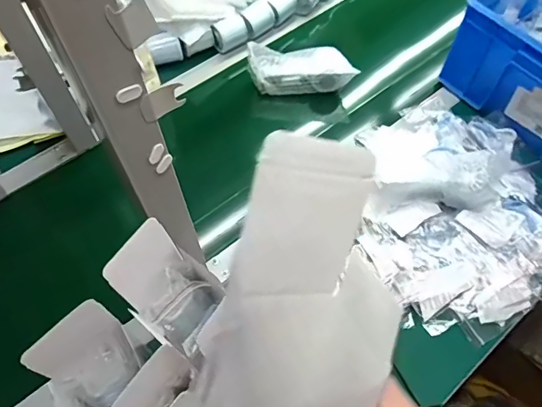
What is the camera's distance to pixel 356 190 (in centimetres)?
22.5

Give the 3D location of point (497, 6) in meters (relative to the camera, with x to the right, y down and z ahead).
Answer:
(0.362, -0.314, 0.697)

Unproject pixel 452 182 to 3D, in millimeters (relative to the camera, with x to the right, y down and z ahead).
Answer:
(249, -28, 598)

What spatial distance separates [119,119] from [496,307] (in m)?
0.531

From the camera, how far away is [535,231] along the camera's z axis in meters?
0.617

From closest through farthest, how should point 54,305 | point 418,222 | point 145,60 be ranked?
point 418,222 → point 145,60 → point 54,305

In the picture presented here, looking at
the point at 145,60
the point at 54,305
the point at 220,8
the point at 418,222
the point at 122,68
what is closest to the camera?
the point at 122,68

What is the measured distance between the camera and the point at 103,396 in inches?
15.73

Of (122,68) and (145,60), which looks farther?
(145,60)

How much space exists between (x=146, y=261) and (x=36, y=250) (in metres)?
0.625

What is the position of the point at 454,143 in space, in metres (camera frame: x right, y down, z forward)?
(0.293, -0.096, 0.694)

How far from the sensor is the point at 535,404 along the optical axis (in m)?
1.094

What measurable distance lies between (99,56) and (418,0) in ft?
5.353

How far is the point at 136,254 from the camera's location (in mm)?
388

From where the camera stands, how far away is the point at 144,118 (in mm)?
304

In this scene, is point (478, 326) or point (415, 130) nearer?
point (478, 326)

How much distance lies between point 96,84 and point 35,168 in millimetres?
536

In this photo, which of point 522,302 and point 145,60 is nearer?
point 522,302

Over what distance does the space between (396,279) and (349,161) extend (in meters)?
0.415

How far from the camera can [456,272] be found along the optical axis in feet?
1.929

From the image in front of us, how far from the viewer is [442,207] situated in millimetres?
648

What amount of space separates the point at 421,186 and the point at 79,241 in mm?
742

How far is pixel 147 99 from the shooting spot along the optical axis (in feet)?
0.971
